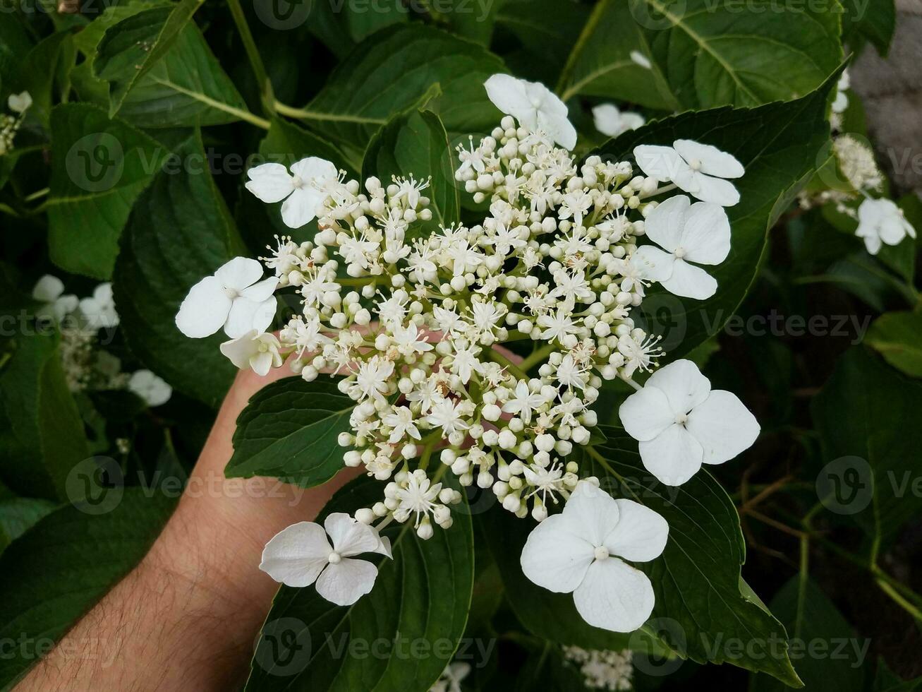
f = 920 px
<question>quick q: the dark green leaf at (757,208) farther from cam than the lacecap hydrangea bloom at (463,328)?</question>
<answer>Yes.</answer>
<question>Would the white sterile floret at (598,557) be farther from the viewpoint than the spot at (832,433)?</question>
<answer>No.</answer>
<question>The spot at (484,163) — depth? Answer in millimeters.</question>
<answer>Approx. 271 millimeters.</answer>
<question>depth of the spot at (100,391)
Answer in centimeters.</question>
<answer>Approx. 42.0 centimeters.</answer>
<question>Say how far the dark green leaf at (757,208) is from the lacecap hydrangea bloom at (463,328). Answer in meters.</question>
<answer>Approx. 0.104 meters.</answer>
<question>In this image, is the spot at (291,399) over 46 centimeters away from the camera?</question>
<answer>No.</answer>
